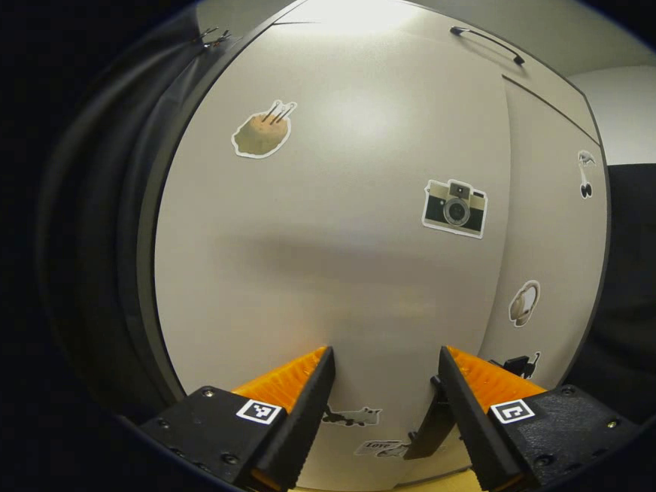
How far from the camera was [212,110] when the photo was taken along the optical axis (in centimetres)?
13.2

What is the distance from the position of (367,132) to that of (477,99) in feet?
0.36

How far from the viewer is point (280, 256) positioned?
5.49 inches

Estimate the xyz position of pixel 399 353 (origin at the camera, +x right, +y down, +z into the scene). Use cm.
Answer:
(4.6, 8.5, 14.6)

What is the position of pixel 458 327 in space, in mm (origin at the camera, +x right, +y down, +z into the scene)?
(91, 69, 146)

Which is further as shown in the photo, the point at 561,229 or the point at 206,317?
the point at 561,229

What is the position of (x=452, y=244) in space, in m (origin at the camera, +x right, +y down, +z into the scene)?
(0.081, -0.001, 0.141)

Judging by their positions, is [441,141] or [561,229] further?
[561,229]

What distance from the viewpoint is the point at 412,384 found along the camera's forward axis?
0.15m

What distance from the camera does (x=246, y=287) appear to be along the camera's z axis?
0.460 ft

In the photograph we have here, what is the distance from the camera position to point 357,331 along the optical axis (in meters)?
0.14

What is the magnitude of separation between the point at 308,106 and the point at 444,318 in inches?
7.39

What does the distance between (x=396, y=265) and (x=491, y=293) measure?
0.08m

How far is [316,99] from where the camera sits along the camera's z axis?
0.13 meters

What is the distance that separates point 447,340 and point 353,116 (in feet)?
0.62

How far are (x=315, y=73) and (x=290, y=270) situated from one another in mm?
155

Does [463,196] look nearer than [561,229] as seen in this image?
Yes

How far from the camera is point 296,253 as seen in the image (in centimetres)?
14.0

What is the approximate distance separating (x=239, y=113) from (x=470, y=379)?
0.732 ft

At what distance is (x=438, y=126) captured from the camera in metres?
0.14

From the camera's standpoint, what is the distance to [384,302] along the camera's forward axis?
0.14m
